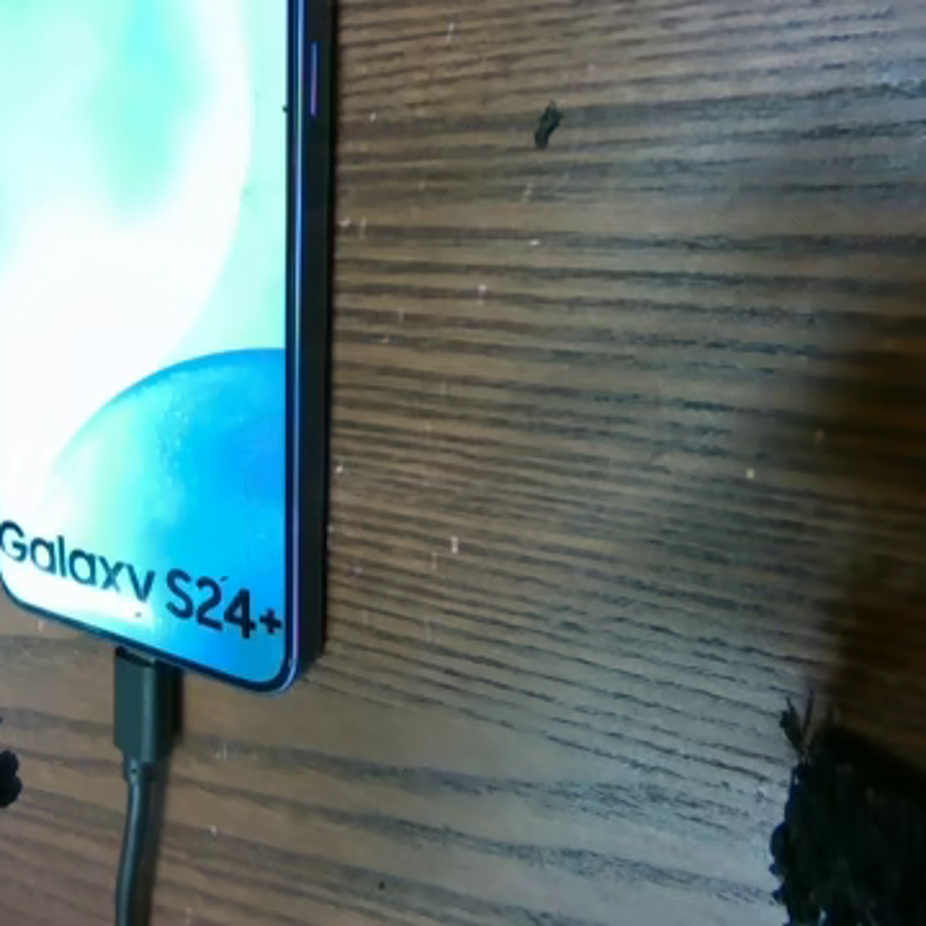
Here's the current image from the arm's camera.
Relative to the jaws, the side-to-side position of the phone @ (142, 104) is 4 cm left.
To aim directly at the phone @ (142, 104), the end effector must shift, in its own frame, up.
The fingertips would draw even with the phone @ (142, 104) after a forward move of 7 cm.
